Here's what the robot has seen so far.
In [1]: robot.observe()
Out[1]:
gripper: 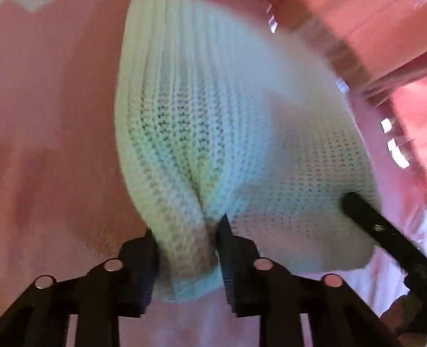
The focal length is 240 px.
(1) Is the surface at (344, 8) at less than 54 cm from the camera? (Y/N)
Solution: Y
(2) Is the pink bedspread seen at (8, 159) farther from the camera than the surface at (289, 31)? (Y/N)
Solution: N
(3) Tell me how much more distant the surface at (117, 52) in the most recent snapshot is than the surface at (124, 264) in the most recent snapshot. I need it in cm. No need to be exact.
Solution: Approx. 11 cm
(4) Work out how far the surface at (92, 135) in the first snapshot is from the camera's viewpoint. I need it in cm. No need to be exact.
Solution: Approx. 16 cm
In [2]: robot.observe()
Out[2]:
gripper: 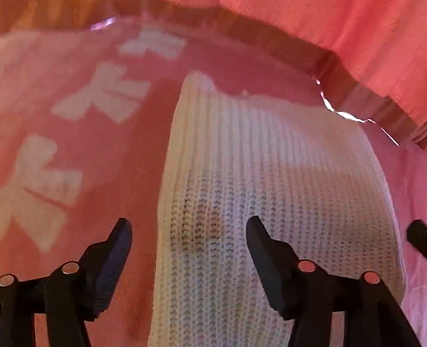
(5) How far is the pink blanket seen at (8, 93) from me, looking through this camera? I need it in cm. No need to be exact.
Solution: Approx. 21 cm
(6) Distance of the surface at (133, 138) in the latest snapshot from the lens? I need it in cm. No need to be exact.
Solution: Approx. 25 cm
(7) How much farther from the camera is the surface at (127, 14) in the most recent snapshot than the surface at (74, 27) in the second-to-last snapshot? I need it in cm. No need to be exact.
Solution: 15 cm
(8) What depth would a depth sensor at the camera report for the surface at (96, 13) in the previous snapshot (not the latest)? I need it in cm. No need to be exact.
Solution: Approx. 18 cm
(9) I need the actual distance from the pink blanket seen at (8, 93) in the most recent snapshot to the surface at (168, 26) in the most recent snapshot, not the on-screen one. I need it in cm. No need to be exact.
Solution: Approx. 28 cm
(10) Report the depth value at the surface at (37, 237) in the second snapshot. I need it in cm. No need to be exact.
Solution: Approx. 17 cm
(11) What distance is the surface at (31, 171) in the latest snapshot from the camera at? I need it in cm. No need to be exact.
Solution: Approx. 19 cm
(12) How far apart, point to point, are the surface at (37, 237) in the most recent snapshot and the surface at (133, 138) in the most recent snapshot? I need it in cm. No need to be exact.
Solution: Approx. 15 cm
